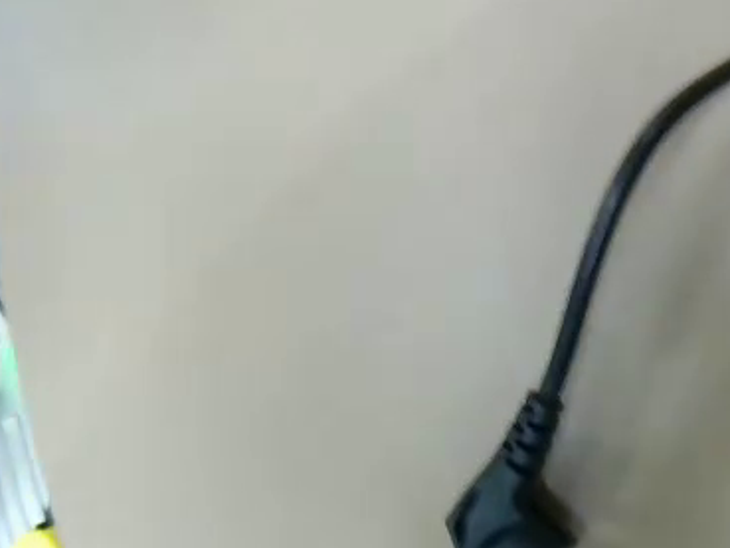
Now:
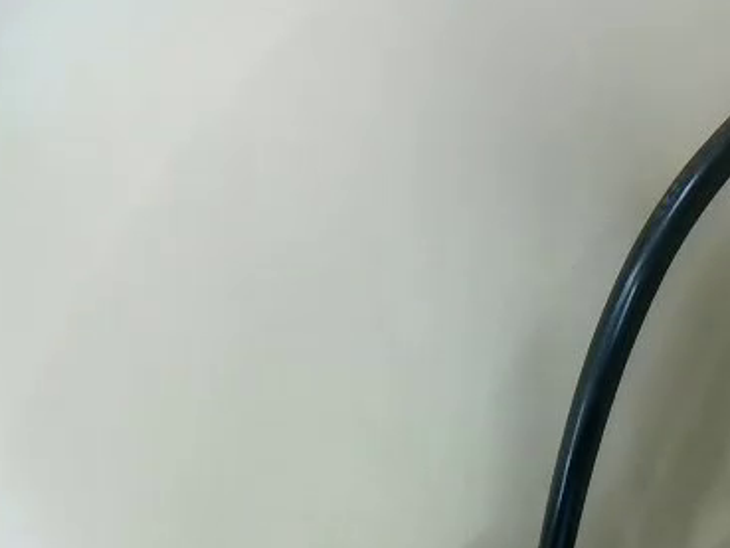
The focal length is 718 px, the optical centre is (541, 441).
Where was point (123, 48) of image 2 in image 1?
[318, 34]
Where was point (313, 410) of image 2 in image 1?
[439, 278]
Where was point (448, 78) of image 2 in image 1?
[546, 70]
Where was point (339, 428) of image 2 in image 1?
[457, 290]
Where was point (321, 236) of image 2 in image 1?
[457, 163]
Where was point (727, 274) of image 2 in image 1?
[717, 191]
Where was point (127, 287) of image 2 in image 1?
[306, 194]
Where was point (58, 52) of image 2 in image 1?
[262, 32]
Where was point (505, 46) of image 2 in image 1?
[583, 52]
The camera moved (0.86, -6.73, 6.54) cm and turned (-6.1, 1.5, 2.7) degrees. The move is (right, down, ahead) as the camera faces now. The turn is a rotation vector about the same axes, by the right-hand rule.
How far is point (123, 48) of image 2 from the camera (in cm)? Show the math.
In image 1: (318, 34)
Lens distortion: too large to triangulate
Depth by eye: about 13.2 cm
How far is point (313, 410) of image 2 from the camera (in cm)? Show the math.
In image 1: (439, 278)
Lens distortion: too large to triangulate
Depth by eye: about 15.2 cm
